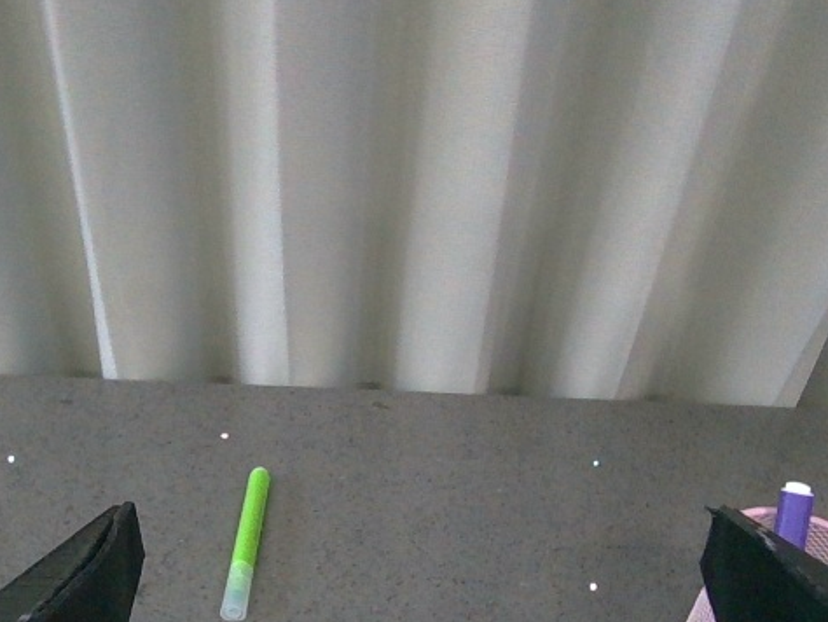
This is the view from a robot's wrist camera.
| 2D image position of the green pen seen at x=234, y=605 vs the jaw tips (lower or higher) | Lower. |
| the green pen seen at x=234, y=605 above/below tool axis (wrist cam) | Down by 0.260 meters. |
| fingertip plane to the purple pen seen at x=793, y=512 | 0.210 meters. |
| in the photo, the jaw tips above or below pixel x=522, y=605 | Above. |
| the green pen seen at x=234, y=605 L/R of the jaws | Left. |
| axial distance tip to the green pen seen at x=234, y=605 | 0.226 meters. |
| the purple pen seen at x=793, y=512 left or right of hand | Right. |
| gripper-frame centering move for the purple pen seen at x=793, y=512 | Right by 0.228 meters, then down by 0.174 meters. |
